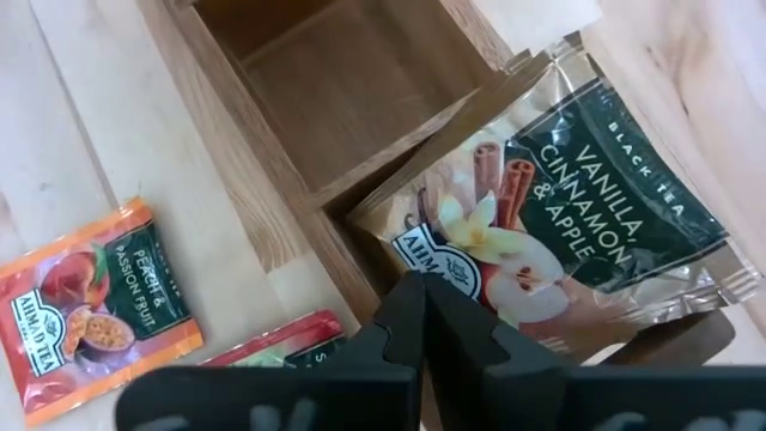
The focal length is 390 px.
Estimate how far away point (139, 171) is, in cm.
16.4
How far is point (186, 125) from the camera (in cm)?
16.5
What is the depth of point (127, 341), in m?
0.152
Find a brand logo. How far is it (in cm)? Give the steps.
Position in the image: (449, 274)
Edges: (402, 234), (480, 293)
Size in the image = sqrt((480 - 402)**2 + (293 - 234)**2) = 98 px
Actual size ~ 2.5 cm
Depth = focal length * actual size / size in the image = 390 * 2.5 / 98 = 9.9 cm
